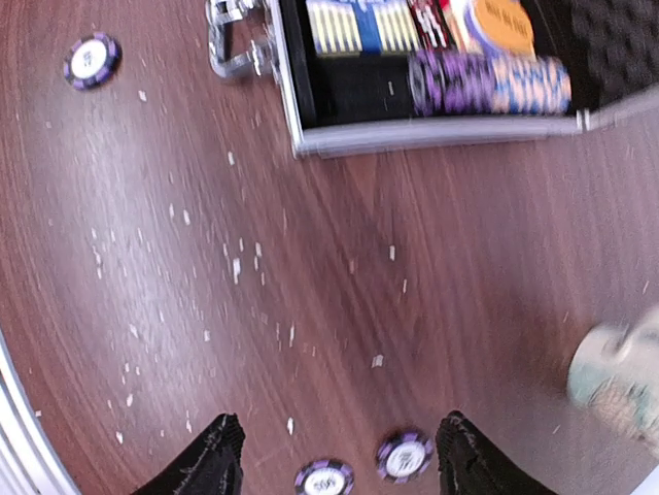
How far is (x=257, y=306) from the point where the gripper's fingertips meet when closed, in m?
0.112

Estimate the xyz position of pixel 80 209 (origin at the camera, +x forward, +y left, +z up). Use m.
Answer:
(0.173, 0.154, 0.021)

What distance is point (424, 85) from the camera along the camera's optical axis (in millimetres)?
171

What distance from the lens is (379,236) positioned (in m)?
0.205

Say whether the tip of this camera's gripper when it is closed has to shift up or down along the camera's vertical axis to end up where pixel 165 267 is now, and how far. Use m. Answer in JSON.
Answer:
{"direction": "up", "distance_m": 0.042}

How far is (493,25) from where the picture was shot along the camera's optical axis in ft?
0.585

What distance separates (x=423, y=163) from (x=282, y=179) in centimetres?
8.8

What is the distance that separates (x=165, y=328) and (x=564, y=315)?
28.6 centimetres

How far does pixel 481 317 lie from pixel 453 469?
156mm

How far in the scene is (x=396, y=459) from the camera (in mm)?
202

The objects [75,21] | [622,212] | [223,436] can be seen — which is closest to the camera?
[223,436]

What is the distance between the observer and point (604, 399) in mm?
192

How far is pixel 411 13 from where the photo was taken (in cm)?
18.2

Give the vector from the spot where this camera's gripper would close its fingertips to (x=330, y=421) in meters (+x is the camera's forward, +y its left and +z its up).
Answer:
(0.109, 0.004, -0.056)

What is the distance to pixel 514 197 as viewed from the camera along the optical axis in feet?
0.730

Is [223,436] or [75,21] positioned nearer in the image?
[223,436]

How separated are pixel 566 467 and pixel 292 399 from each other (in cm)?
28.8

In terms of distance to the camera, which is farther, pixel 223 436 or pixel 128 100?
pixel 128 100

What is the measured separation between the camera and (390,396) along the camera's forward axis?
0.681 ft

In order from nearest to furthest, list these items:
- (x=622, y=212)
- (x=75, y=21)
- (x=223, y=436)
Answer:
(x=223, y=436) < (x=75, y=21) < (x=622, y=212)

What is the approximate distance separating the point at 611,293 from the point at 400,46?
272 millimetres

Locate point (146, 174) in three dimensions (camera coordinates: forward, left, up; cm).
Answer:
(18.1, 10.9, 4.1)

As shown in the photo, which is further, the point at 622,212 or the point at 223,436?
the point at 622,212

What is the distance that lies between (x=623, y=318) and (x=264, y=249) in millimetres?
328

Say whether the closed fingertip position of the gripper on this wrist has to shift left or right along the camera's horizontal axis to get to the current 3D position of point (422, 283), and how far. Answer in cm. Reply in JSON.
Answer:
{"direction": "right", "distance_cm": 5.3}

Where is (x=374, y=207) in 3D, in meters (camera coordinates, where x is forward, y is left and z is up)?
(0.204, -0.023, 0.022)

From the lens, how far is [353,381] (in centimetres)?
20.3
